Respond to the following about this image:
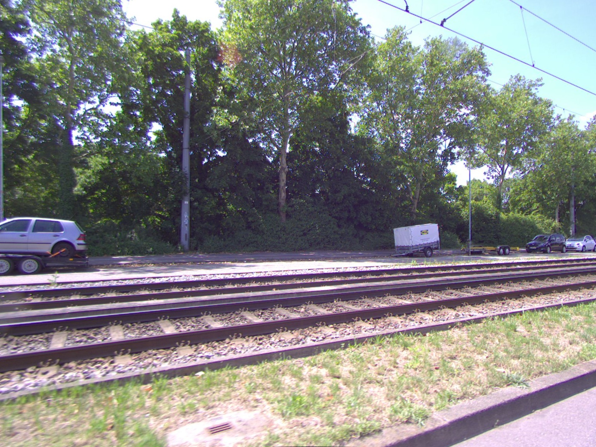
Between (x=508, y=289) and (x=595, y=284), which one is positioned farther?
(x=595, y=284)

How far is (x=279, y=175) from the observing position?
24.8 meters

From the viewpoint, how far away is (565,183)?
4331cm

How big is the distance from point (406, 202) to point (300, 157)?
9.96 m

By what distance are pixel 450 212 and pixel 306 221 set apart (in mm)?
18048

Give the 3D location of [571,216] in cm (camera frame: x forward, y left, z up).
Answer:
(4614, -3548, 82)

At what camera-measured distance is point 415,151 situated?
2618 cm

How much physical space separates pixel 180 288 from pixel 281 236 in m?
16.1

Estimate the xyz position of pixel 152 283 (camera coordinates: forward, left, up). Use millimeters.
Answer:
(8836, 3429, -1370)

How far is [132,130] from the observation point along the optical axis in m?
21.4

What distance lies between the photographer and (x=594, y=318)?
5.54m

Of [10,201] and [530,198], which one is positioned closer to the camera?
[10,201]

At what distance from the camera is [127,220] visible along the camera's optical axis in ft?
74.5

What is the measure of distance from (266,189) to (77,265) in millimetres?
14582

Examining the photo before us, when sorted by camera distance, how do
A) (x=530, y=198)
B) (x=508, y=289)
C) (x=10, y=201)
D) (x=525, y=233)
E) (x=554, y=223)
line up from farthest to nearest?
(x=530, y=198) > (x=554, y=223) > (x=525, y=233) > (x=10, y=201) > (x=508, y=289)

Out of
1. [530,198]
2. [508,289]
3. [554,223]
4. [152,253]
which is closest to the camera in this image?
[508,289]

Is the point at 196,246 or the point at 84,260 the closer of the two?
the point at 84,260

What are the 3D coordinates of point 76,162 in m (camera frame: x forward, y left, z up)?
(23.10, 13.56, 3.58)

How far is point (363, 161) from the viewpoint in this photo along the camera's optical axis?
30890mm

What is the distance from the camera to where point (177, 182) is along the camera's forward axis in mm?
21613

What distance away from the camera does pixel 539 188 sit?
45.9m

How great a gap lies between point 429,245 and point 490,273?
12273mm

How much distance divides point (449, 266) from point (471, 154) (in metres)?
27.6
